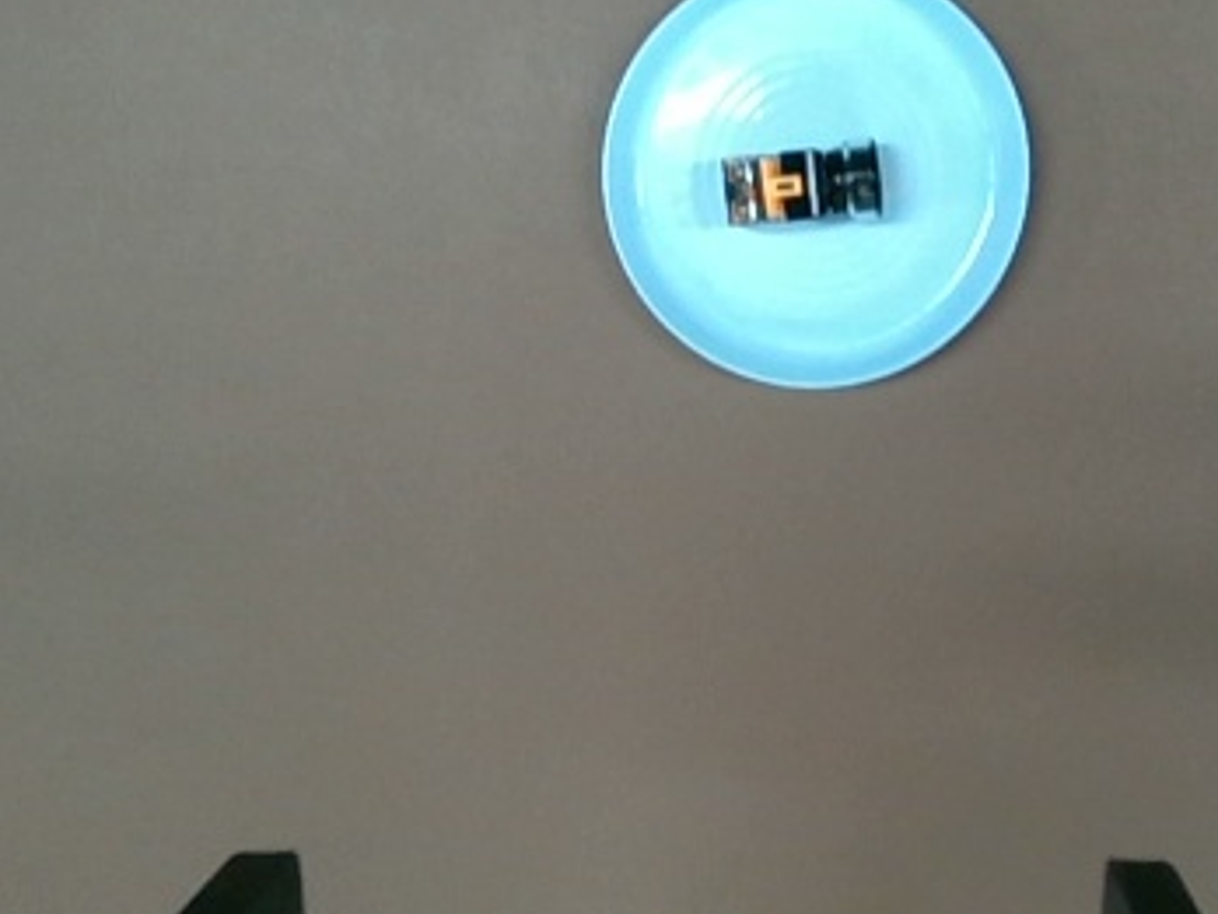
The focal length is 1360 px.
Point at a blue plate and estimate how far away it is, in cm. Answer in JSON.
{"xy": [796, 54], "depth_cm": 58.9}
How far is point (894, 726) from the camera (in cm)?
64.5
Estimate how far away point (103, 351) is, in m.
0.649
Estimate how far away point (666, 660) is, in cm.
65.0
